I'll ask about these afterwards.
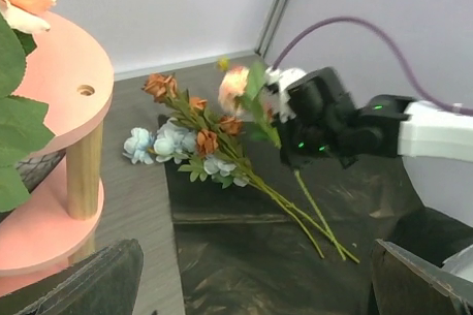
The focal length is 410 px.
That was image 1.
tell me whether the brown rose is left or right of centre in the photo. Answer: left
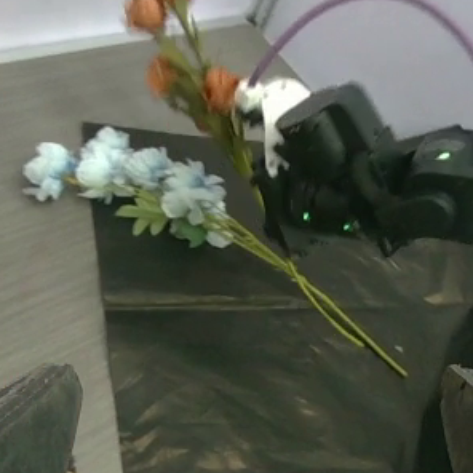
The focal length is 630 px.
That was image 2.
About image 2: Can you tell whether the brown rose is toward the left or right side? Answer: left
